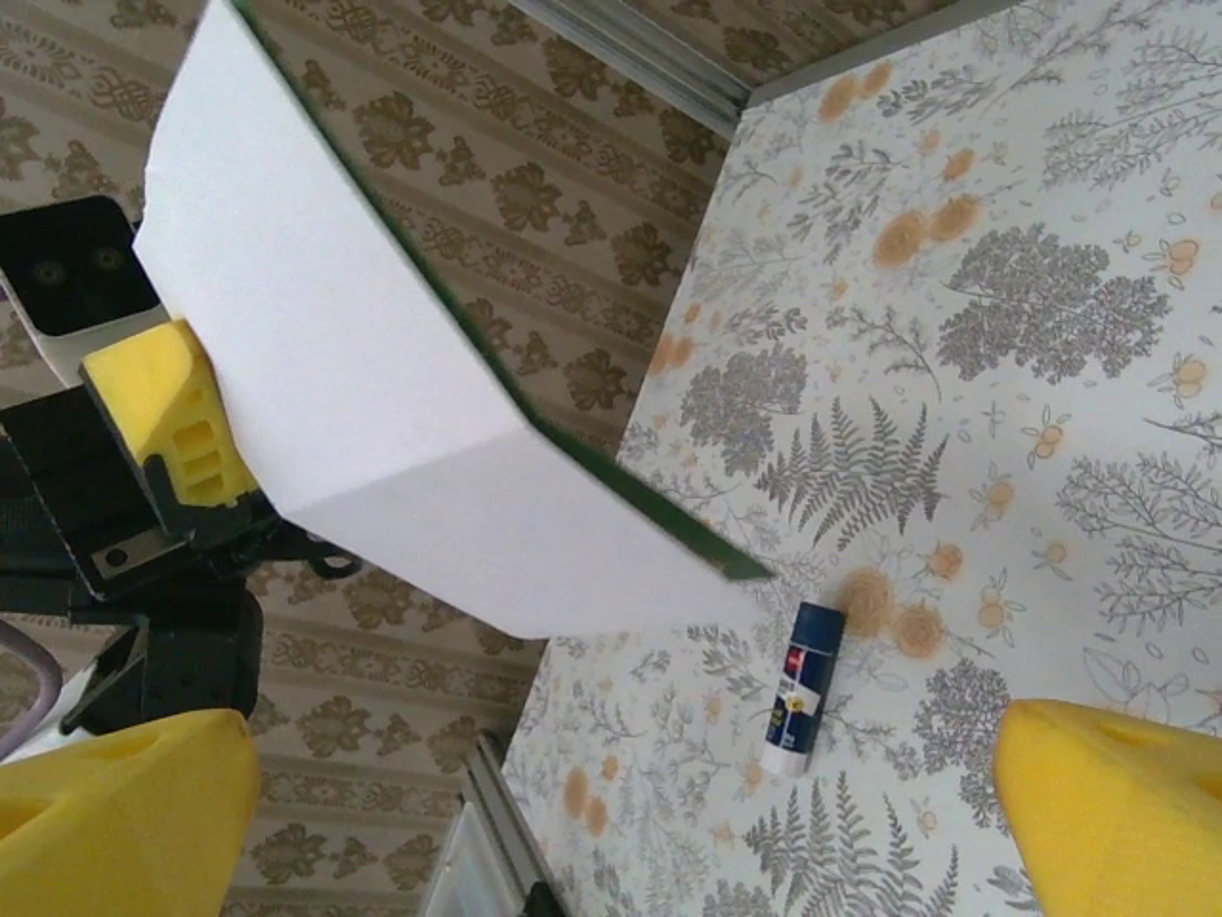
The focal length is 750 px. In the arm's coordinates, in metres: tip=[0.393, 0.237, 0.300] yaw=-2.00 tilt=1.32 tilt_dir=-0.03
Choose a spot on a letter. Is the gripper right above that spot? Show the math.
Letter: at (384, 423)
Where the gripper would land: right of the image
Gap right in the image ≈ -0.050 m
Gap up in the image ≈ 0.076 m
Image right, in the arm's axes = (cos(yaw), sin(yaw)) = (cos(-2.00), sin(-2.00)) = (-0.416, -0.909)
Image up, in the arm's axes = (-sin(yaw), cos(yaw)) = (0.909, -0.416)
Move = gap right × image right + gap up × image up = -0.050 × (-0.416, -0.909) + 0.076 × (0.909, -0.416) = (0.090, 0.014) m
Goal = tip + move = (0.393, 0.237) + (0.090, 0.014) = (0.483, 0.251) m
Length of the move = √(0.090² + 0.014²) = 0.091 m
Lined up (within 0.02 m)? 0.091 ≥ 0.02, so no
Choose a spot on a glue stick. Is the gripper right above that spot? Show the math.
Glue stick: at (802, 677)
Where the gripper would land: right of the image
Gap right in the image ≈ -0.204 m
Gap up in the image ≈ 0.129 m
Image right, in the arm's axes = (cos(yaw), sin(yaw)) = (cos(-2.00), sin(-2.00)) = (-0.416, -0.909)
Image up, in the arm's axes = (-sin(yaw), cos(yaw)) = (0.909, -0.416)
Move = gap right × image right + gap up × image up = -0.204 × (-0.416, -0.909) + 0.129 × (0.909, -0.416) = (0.202, 0.132) m
Goal = tip + move = (0.393, 0.237) + (0.202, 0.132) = (0.595, 0.369) m
Length of the move = √(0.202² + 0.132²) = 0.241 m
Lined up (within 0.02 m)? 0.241 ≥ 0.02, so no
